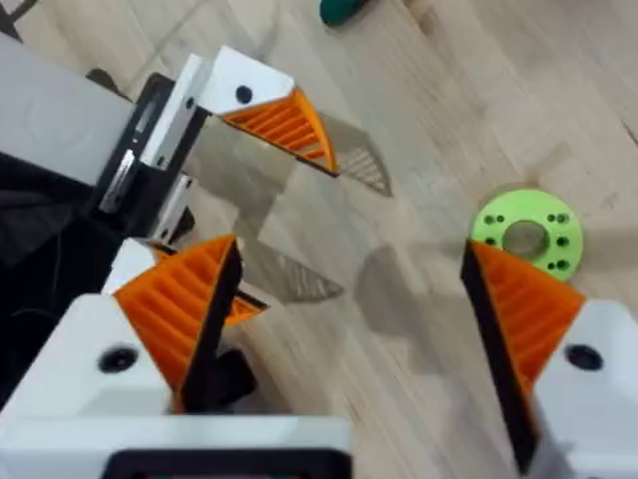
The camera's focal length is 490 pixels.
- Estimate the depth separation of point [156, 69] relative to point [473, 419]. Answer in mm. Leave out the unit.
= 81
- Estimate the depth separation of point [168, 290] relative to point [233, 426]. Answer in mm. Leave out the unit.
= 53
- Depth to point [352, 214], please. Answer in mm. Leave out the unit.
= 463
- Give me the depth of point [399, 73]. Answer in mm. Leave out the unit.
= 444
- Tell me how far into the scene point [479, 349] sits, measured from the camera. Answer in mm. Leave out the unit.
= 434
